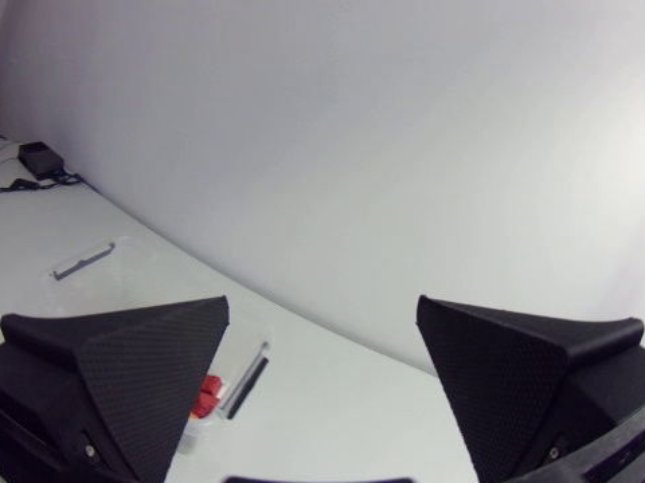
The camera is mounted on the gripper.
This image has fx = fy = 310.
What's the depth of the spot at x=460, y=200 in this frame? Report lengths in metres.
0.529
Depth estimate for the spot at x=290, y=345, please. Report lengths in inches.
23.7
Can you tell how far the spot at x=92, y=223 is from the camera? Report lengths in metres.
0.639
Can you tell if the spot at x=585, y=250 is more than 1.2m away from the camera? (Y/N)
N
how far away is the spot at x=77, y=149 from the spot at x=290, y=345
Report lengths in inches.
36.6
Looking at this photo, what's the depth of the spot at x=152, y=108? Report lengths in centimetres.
62.4
